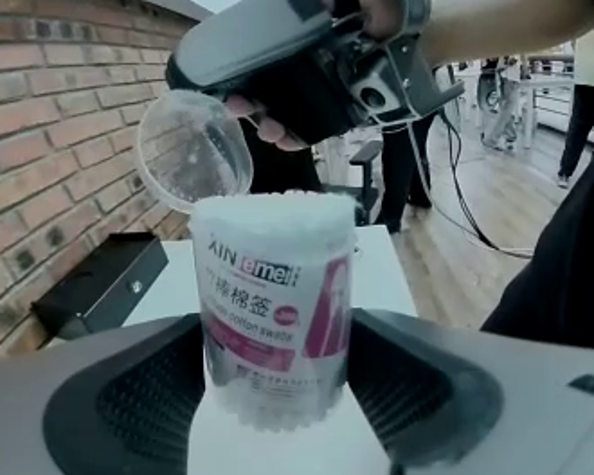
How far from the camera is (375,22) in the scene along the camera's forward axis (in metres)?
0.13

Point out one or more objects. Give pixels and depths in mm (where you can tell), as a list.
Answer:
- cotton swab container (270,301): 65 mm
- clear round lid (195,150)
- black box (101,285): 407 mm

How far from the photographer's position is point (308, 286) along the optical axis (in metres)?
0.07

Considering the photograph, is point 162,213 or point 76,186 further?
point 162,213

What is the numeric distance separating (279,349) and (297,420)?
0.03 metres

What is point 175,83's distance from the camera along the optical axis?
101 millimetres

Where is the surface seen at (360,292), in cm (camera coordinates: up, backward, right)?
(-8.8, -43.6, 10.1)

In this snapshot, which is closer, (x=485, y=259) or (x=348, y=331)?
(x=348, y=331)

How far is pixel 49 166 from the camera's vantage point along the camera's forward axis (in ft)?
1.28

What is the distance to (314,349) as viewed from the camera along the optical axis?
7.4cm

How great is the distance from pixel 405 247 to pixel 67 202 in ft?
6.10

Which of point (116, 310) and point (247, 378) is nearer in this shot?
point (247, 378)

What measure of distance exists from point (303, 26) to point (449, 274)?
1.78 m

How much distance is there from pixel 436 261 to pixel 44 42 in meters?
2.03

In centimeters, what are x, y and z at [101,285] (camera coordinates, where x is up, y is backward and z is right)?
(-9.5, -40.7, -33.0)

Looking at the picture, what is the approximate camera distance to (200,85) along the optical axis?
101 millimetres

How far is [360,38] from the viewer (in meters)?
0.14

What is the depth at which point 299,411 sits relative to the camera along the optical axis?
80 mm
